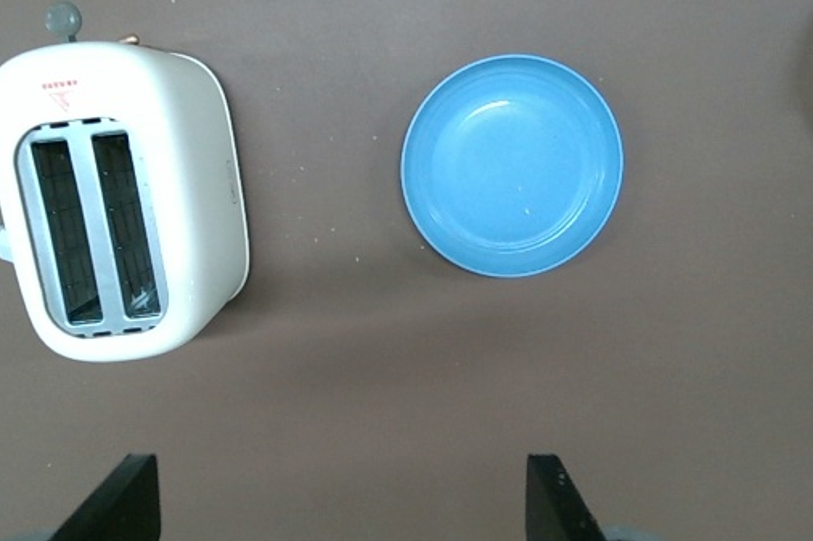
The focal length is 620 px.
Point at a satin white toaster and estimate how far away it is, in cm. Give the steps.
Pixel: (124, 231)
Opposite edges: (115, 44), (115, 360)
Size in pixels = 360 - 44 = 316 px
True size: about 21.7 cm
Depth = focal length * true size / size in pixels = 620 * 21.7 / 316 = 42.6 cm
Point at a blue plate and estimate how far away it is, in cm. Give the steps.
Pixel: (513, 143)
Opposite edges: (512, 55), (512, 276)
Size in pixels = 276 - 55 = 221 px
True size: about 19.9 cm
Depth = focal length * true size / size in pixels = 620 * 19.9 / 221 = 55.8 cm
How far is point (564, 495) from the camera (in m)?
0.126
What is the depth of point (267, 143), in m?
0.574
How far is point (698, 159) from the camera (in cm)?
57.8
